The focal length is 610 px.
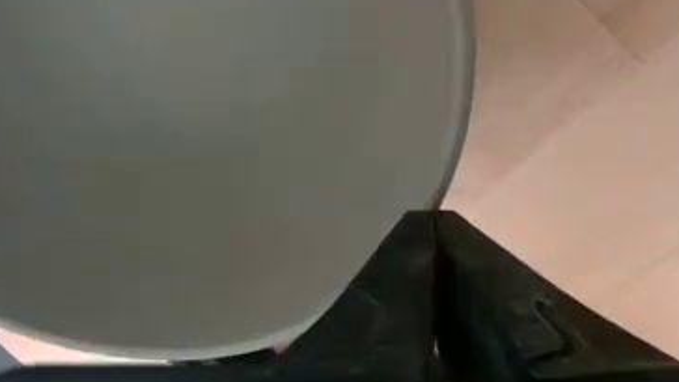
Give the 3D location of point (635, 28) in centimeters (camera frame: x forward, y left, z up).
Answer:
(13.2, -6.8, 3.7)

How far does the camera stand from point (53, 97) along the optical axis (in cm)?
17.3

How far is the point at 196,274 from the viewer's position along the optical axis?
0.16 meters

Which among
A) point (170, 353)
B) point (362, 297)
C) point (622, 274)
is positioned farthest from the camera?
point (622, 274)

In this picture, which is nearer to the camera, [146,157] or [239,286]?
[239,286]

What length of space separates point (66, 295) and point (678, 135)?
0.15 metres

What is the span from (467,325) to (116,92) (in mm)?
133

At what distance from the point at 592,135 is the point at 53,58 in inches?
5.82

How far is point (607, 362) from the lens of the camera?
57 millimetres

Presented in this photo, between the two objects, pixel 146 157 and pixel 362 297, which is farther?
pixel 146 157

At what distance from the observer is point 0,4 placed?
16.6cm

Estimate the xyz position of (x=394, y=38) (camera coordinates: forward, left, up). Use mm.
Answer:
(138, -13, 36)

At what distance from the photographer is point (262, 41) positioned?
165 millimetres

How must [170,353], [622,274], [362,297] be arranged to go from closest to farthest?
[362,297] < [170,353] < [622,274]

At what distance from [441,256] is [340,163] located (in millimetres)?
67

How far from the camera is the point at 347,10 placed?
148 mm

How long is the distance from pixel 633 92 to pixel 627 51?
10 mm

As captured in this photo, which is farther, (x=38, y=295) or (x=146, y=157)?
(x=146, y=157)

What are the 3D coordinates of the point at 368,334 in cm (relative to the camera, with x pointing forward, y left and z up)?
(6.4, -0.3, -1.5)

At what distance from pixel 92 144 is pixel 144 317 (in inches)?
2.15

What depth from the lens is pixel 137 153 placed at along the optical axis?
0.17 meters

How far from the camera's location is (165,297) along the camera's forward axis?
15.4 cm

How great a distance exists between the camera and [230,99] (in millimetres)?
172
